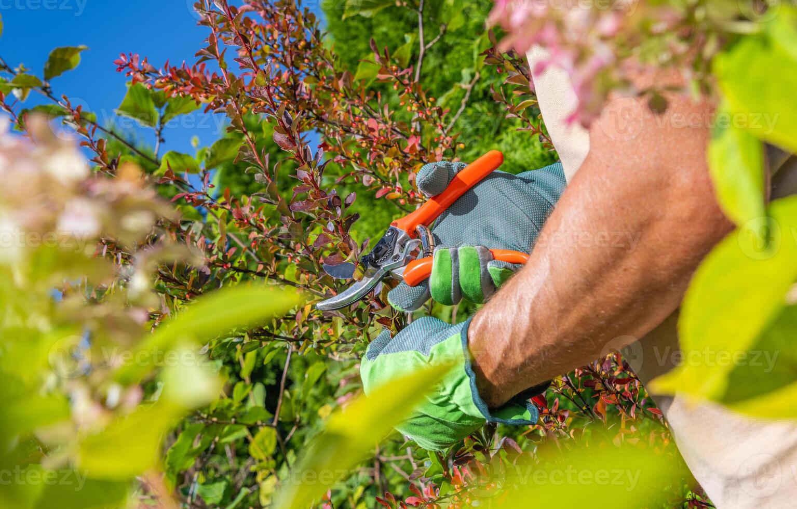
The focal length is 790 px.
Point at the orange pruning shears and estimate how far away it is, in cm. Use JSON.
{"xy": [418, 239], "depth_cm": 75.8}
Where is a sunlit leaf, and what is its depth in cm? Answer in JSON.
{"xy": [214, 319], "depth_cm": 28.2}
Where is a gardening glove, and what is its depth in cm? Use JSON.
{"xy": [449, 393], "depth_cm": 60.0}
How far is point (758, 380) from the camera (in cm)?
35.6
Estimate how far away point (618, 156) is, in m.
0.449
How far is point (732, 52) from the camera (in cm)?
28.4
